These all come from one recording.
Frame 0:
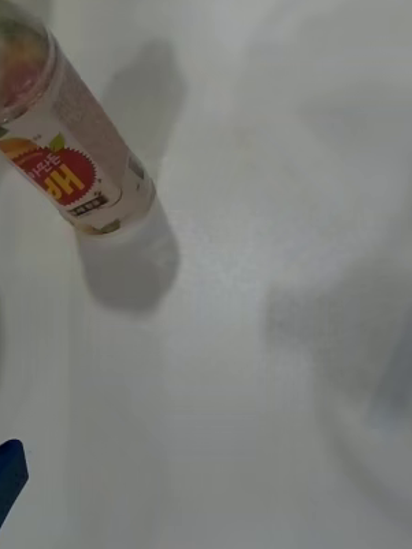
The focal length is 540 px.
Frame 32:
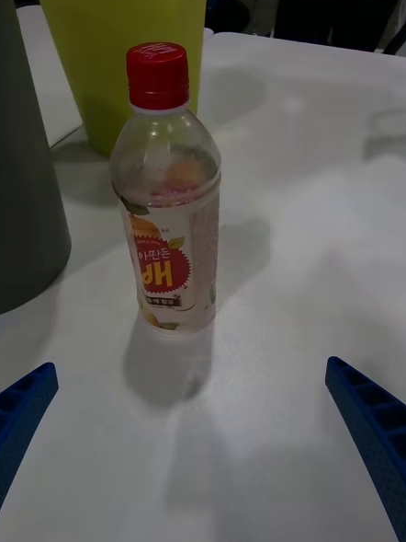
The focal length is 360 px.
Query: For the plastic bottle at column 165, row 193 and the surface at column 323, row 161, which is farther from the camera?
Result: The surface at column 323, row 161.
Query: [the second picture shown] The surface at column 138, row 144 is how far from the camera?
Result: Approx. 19.0 cm.
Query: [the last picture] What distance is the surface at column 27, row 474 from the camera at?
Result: Approx. 23.8 cm.
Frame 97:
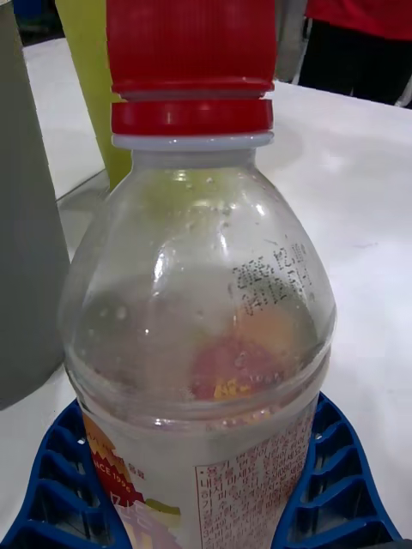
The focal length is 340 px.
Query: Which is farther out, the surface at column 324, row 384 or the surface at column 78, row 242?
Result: The surface at column 78, row 242.
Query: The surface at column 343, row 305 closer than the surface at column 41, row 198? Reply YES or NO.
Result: NO.
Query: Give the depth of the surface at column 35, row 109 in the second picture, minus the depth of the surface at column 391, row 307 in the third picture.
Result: -5.7 cm.
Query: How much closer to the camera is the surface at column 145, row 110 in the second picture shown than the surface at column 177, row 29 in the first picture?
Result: 27.0 cm.
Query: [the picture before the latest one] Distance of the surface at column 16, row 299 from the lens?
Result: Approx. 31.9 cm.
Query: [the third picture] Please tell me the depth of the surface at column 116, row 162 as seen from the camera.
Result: Approx. 37.0 cm.
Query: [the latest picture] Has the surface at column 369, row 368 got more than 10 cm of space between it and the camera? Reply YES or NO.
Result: YES.
